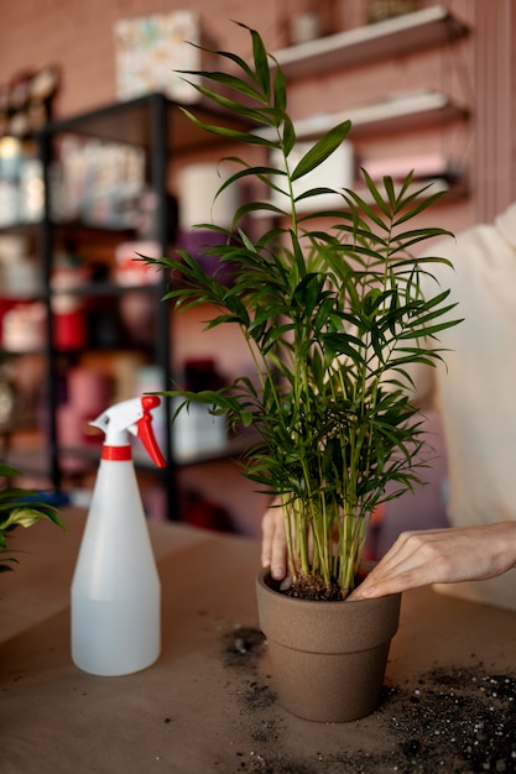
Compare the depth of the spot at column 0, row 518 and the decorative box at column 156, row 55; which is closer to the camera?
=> The spot at column 0, row 518
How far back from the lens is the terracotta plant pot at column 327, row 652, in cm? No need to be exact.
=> 97 centimetres
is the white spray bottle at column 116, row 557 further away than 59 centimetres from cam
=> Yes
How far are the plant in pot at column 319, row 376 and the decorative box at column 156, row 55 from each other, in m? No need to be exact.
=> 2.13 metres
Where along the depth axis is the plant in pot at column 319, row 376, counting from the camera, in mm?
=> 1034 millimetres
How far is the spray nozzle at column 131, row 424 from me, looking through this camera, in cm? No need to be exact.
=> 108 centimetres
